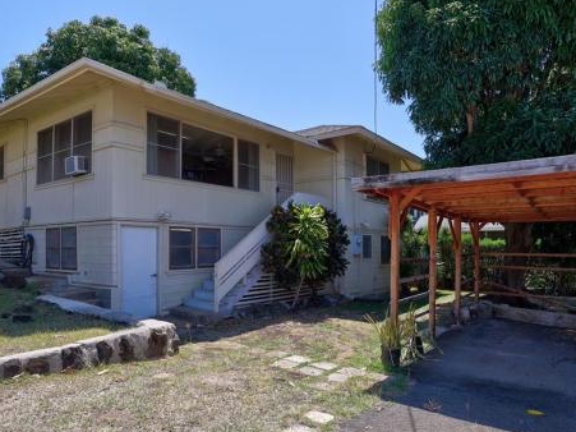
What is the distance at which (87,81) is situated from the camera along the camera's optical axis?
29.5 ft

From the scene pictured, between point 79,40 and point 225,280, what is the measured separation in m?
15.5

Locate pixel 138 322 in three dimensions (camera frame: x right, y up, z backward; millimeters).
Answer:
(-2204, -1591, -6683)

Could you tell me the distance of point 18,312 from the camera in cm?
751

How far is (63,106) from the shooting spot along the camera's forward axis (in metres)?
10.2

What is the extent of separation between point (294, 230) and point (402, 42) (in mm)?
5021

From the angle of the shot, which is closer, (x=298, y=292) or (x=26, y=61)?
(x=298, y=292)

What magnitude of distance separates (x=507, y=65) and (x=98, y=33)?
17.3 metres

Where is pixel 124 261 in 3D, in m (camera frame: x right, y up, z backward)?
(-3.16, -0.89, -8.79)

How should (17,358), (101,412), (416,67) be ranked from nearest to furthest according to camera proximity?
(101,412), (17,358), (416,67)

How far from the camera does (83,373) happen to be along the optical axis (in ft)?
17.4

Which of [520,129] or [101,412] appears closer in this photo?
[101,412]

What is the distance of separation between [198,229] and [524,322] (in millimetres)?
7341

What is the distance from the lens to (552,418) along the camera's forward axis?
4.07 m

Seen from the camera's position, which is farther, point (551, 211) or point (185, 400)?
point (551, 211)

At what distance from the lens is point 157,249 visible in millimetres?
9382

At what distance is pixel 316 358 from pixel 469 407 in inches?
96.6

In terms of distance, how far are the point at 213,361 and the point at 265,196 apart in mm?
6313

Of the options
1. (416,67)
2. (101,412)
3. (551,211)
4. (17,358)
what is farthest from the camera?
(416,67)

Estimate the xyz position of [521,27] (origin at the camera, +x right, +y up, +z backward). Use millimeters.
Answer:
(4907, 3944, -8949)

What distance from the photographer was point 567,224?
11079 mm

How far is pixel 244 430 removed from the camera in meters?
3.82

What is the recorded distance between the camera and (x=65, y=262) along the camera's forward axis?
10031mm
